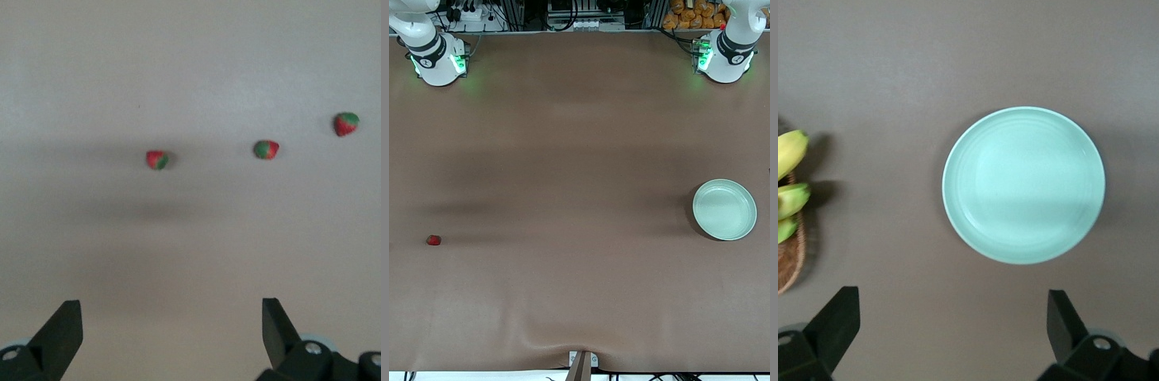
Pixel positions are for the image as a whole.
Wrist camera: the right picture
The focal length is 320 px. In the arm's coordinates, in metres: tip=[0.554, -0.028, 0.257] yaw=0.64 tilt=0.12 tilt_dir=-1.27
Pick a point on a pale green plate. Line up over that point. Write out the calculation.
Pale green plate: pixel (1023, 185)
Where the gripper would land: (974, 193)
Offset right in the image ≈ 0.065 m
Offset up in the image ≈ 0.010 m
Image right, in the arm's axes = (cos(yaw), sin(yaw)) = (cos(0.64), sin(0.64)) = (0.802, 0.597)
Image up, in the arm's axes = (-sin(yaw), cos(yaw)) = (-0.597, 0.802)
Move = offset right * image right + offset up * image up = 0.065 * (0.802, 0.597) + 0.010 * (-0.597, 0.802) = (0.046, 0.047) m
Goal = tip + move = (0.554, -0.028) + (0.046, 0.047) = (0.600, 0.019) m
Distance to move = sqrt(0.046^2 + 0.047^2) = 0.066 m
Lined up already (within 0.02 m)? 0.066 >= 0.02, so no
